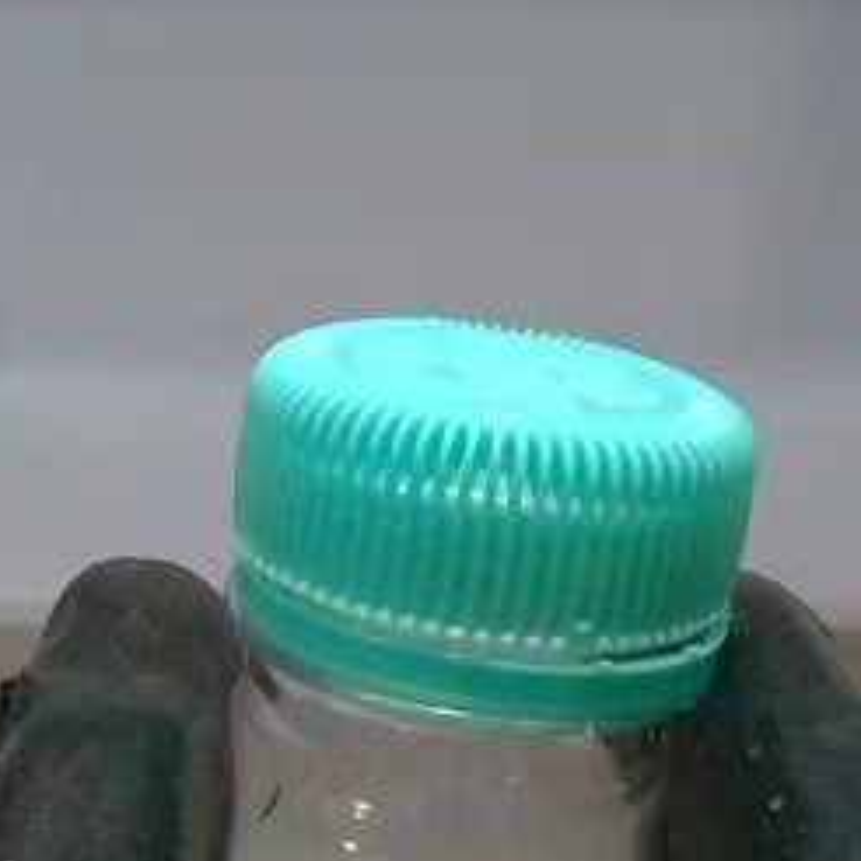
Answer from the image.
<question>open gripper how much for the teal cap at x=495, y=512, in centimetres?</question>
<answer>2.9 centimetres</answer>
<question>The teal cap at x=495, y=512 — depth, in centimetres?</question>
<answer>7.2 centimetres</answer>
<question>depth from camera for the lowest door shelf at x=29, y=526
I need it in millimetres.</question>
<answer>253 millimetres</answer>
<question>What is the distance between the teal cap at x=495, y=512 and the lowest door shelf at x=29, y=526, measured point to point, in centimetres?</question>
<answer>19.1 centimetres</answer>
